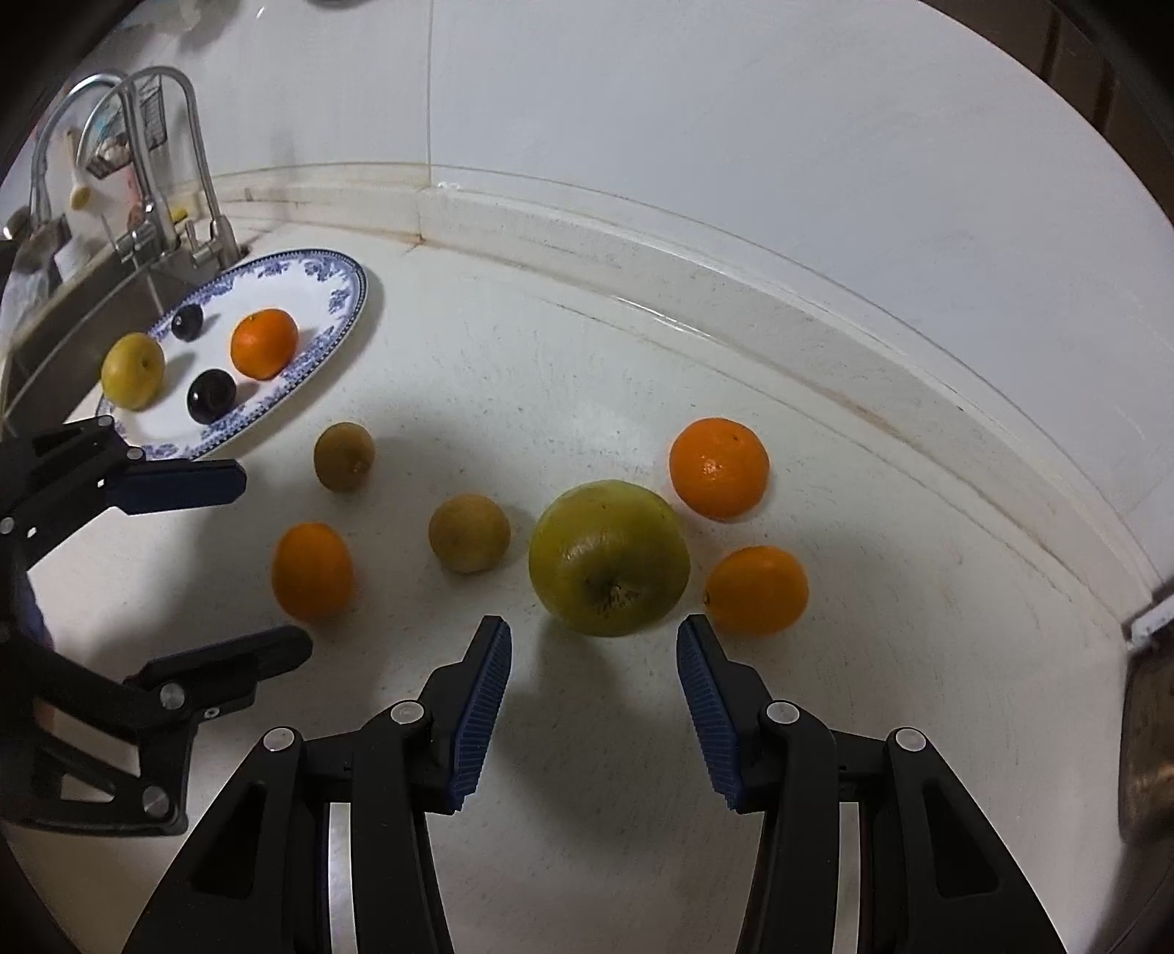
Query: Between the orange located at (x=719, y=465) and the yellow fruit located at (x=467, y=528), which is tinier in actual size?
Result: The yellow fruit.
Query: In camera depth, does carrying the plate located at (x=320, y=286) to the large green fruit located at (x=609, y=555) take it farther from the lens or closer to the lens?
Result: Closer.
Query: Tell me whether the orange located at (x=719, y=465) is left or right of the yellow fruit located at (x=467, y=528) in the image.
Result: Right.
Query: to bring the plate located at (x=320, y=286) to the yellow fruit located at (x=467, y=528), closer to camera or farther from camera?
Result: Closer.
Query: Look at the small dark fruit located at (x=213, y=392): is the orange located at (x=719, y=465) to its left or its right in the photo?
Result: Right.
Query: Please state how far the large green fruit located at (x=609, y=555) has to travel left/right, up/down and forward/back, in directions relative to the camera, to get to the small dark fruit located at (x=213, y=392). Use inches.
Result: 7.7 inches left; 2.8 inches up; 1.6 inches forward.
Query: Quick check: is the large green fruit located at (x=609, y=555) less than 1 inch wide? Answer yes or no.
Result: No.
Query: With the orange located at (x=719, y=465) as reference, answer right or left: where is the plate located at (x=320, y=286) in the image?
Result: Left.
